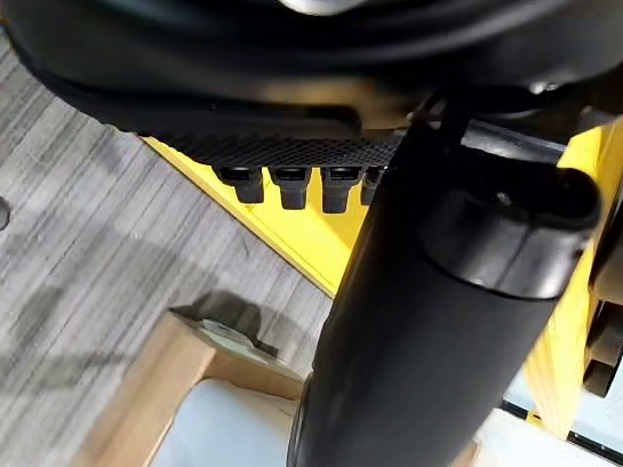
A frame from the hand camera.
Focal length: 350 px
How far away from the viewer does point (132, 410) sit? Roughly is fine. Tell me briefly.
The camera sees point (132, 410) at a depth of 60 cm.

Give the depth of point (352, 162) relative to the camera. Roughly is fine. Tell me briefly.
The camera is separated from point (352, 162) by 10 cm.

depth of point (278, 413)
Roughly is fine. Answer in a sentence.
The distance from the camera to point (278, 413) comes out to 51 cm.

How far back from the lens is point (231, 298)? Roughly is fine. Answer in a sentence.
In this image, the depth of point (231, 298) is roughly 80 cm.

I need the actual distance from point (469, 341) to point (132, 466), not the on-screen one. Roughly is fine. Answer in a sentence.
The segment joining point (469, 341) and point (132, 466) has a length of 66 cm.

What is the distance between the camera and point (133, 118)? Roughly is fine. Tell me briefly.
The depth of point (133, 118) is 6 cm.

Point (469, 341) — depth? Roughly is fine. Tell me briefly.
Point (469, 341) is at a depth of 7 cm.

